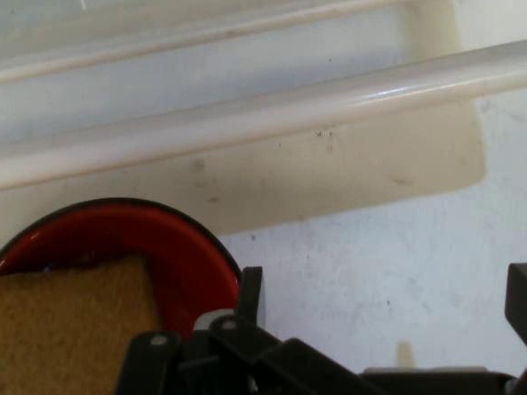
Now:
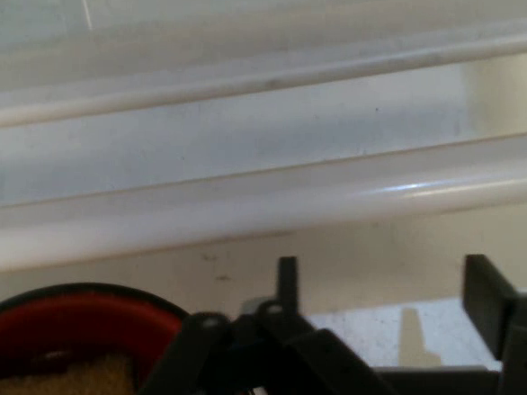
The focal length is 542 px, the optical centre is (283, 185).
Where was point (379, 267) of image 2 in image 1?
[334, 183]
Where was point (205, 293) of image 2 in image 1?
[200, 212]
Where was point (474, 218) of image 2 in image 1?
[407, 141]
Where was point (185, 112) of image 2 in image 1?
[174, 71]
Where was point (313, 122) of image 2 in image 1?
[279, 73]
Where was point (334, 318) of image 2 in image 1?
[301, 224]
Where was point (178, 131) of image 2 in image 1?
[170, 87]
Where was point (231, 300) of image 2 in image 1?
[220, 215]
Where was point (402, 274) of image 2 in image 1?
[352, 187]
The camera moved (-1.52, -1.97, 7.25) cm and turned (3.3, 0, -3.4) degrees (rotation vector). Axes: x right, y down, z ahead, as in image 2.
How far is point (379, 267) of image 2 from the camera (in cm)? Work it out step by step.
In image 1: (334, 183)
Lens distortion: small
Without the rotation = (334, 183) rotated by (-3.3, 0, 3.4) degrees = (333, 217)
Shift in y = 217 - 267 = -50 px
Pixels from centre = 217 - 185 = 32 px
Depth = (focal length * move down - pixels from centre * move ahead) / shift = (542 * (-1.97) - 32 * 7.25) / (-50) = (-1067.74 - 232) / (-50) = -1299.74 / (-50) = 26.0 cm
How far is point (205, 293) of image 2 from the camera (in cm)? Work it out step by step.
In image 1: (200, 212)
Lens distortion: small
Without the rotation = (200, 212) rotated by (-3.3, 0, 3.4) degrees = (197, 238)
Shift in y = 238 - 293 = -55 px
Pixels from centre = 238 - 185 = 53 px
Depth = (focal length * move down - pixels from centre * move ahead) / shift = (542 * (-1.97) - 53 * 7.25) / (-55) = (-1067.74 - 384.25) / (-55) = -1451.99 / (-55) = 26.4 cm
